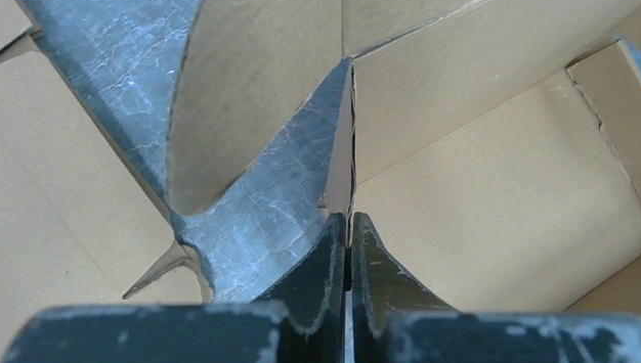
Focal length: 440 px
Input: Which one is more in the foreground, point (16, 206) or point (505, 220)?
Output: Point (16, 206).
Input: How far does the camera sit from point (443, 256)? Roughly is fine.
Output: About 35 centimeters.
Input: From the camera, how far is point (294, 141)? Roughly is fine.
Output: About 35 centimeters.
